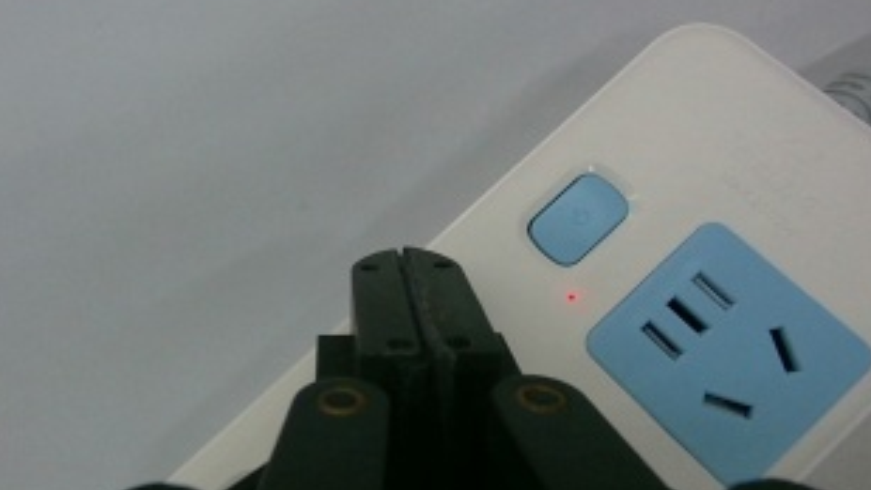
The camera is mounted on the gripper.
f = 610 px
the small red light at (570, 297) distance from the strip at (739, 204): 3.6 centimeters.
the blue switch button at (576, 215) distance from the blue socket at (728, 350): 3.5 centimeters.
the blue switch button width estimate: 1.1 centimeters.
